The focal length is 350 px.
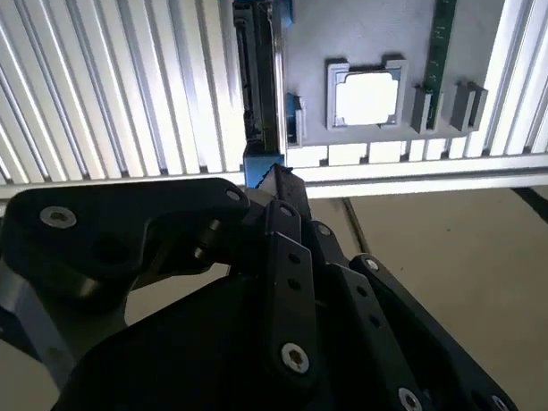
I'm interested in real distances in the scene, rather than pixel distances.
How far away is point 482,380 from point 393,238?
1.367 meters

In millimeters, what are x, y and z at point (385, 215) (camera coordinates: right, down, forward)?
(421, 39, 1328)

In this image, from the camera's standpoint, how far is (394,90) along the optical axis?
292 millimetres

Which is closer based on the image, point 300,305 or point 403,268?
point 300,305

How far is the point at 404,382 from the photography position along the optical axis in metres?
0.067

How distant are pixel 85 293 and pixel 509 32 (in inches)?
13.98

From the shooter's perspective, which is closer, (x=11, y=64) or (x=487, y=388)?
(x=487, y=388)

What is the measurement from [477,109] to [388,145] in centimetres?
7.9

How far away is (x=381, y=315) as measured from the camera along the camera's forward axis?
8.3 cm

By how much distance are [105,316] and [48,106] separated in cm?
32.1

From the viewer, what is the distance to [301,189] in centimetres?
14.4

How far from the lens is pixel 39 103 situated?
31.4 cm

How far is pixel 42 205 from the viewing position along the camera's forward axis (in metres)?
0.070

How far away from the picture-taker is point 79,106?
317 millimetres

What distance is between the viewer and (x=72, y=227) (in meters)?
0.069

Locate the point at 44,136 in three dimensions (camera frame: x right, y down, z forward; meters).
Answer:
(-0.217, -0.065, 0.330)

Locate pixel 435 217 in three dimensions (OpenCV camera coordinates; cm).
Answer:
(61.5, 4.6, 133.7)

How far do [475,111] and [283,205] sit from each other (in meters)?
0.251

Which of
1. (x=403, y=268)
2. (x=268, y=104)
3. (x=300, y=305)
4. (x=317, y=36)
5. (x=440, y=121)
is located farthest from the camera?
(x=403, y=268)

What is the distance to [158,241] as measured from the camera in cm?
8.8

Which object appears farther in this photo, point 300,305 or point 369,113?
point 369,113

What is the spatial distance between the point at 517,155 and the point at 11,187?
0.511 meters

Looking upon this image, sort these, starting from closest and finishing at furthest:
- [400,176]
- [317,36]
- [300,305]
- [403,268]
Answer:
[300,305]
[317,36]
[400,176]
[403,268]
